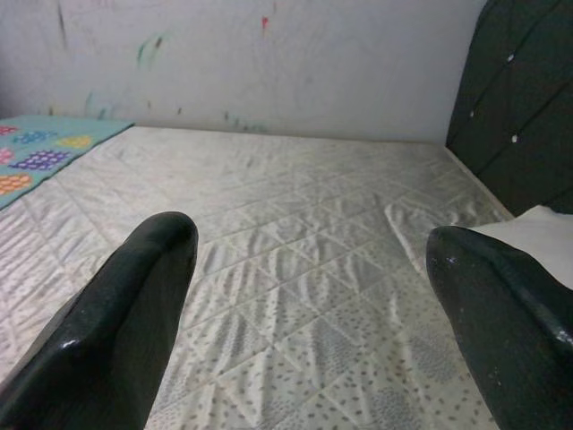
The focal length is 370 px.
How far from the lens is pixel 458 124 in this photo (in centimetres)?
124.2

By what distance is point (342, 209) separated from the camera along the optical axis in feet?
2.981

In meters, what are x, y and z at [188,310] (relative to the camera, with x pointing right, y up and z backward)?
(-0.164, -0.156, -0.587)

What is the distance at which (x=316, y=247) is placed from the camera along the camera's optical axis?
2.495ft

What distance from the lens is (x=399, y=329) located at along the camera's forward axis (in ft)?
1.913

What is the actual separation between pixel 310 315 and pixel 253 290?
110 mm

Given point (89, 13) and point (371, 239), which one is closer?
point (371, 239)

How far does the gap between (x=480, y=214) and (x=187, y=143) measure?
92.8cm

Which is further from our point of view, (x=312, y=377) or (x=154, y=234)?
(x=312, y=377)

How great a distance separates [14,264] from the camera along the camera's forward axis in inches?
26.25

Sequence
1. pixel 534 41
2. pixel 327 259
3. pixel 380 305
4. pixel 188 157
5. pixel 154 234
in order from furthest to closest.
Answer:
pixel 188 157 → pixel 534 41 → pixel 327 259 → pixel 380 305 → pixel 154 234

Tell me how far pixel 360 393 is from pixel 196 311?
0.914 ft

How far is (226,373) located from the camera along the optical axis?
494 mm

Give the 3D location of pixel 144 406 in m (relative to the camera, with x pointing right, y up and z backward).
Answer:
(-0.030, -0.040, -0.075)

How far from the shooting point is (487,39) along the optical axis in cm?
108.8

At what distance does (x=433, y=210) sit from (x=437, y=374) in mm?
501

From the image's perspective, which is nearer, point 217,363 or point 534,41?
point 217,363

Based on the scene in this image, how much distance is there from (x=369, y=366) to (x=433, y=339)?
5.00 inches

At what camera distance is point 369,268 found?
0.712 m

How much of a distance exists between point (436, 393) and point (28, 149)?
128.3cm

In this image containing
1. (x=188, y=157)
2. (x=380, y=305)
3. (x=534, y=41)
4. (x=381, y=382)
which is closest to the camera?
(x=381, y=382)

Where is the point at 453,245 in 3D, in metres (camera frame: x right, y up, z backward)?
(0.039, -0.008, -0.087)

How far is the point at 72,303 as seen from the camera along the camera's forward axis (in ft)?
0.211
